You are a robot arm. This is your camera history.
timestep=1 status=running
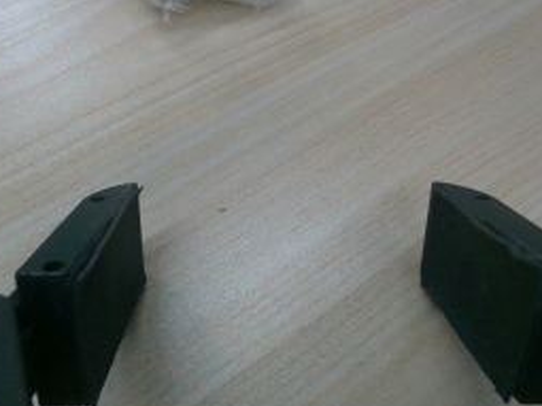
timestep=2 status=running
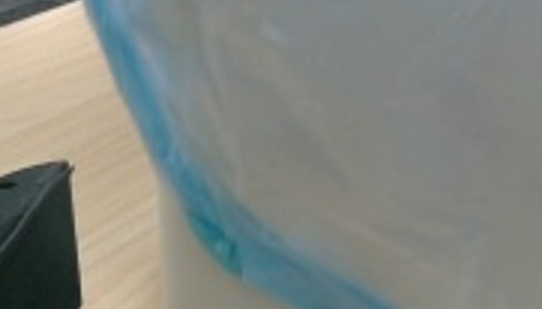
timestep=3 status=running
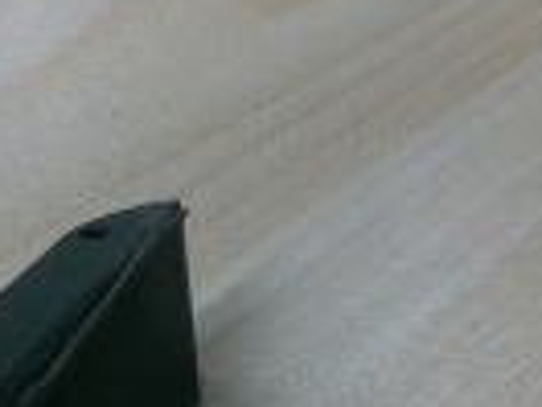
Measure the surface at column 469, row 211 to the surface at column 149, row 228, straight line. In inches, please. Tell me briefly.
1.7 in
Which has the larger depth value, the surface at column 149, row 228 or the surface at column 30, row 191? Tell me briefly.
The surface at column 30, row 191, by depth.
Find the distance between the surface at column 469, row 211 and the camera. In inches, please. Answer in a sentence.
The depth is 4.4 in.
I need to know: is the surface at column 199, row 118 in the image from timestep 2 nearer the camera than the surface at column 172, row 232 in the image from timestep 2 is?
yes
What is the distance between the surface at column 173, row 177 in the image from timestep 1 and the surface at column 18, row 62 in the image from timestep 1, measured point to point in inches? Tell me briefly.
Straight line: 2.6 in.
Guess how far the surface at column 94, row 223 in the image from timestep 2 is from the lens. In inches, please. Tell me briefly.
14.3 in.
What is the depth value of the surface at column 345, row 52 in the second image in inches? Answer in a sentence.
It's 5.8 in away.
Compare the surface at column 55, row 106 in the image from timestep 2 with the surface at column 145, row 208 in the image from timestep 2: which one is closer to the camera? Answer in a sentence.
The surface at column 145, row 208 in the image from timestep 2 sits closer.
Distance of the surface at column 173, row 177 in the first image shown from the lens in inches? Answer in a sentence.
It's about 4.7 in away.
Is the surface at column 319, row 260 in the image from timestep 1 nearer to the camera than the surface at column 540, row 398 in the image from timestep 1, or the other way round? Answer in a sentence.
The surface at column 540, row 398 in the image from timestep 1 is closer.
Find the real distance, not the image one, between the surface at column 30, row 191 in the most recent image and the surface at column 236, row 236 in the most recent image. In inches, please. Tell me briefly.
Just about 1.1 in.
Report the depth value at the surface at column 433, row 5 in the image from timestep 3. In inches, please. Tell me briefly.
5.1 in from the camera.
